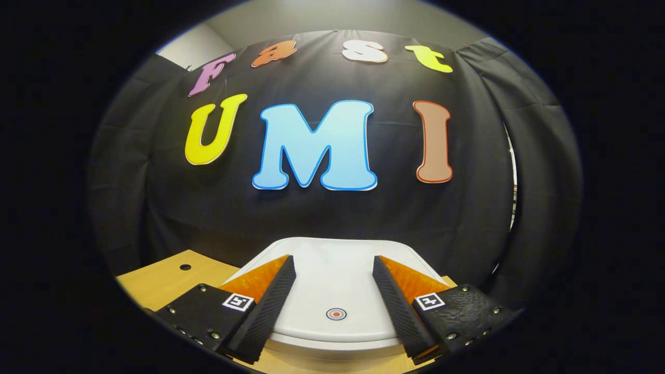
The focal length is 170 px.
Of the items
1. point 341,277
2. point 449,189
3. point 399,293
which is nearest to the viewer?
point 399,293

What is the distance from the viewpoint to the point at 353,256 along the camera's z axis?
19.6 cm

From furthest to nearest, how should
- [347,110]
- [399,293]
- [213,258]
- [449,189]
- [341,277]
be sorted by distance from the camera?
[213,258] > [449,189] > [347,110] > [341,277] > [399,293]

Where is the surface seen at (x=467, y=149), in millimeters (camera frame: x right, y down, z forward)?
(452, -165, 407)

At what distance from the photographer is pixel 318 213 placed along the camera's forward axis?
0.429 metres

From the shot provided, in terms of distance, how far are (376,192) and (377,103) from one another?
288 millimetres

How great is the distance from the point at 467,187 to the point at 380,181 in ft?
1.099

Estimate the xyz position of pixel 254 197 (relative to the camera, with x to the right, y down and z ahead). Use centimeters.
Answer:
(-22.9, 1.8, 43.4)

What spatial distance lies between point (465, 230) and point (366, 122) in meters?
0.522

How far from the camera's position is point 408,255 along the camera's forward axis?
187mm

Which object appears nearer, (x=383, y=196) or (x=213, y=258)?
(x=383, y=196)

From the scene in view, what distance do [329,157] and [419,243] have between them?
1.340 feet

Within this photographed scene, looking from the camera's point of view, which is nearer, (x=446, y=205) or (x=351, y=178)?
(x=351, y=178)

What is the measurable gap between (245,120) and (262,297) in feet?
1.733

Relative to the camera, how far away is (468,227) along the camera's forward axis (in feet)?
1.384

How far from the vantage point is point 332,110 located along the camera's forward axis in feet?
1.305

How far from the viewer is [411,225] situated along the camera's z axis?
17.66 inches

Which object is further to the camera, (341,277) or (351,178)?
(351,178)

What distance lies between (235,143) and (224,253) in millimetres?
450

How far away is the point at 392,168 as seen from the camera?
411 mm

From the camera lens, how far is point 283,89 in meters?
0.411

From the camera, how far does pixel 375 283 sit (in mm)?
135

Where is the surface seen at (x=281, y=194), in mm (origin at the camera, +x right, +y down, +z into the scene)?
(-141, 6, 426)
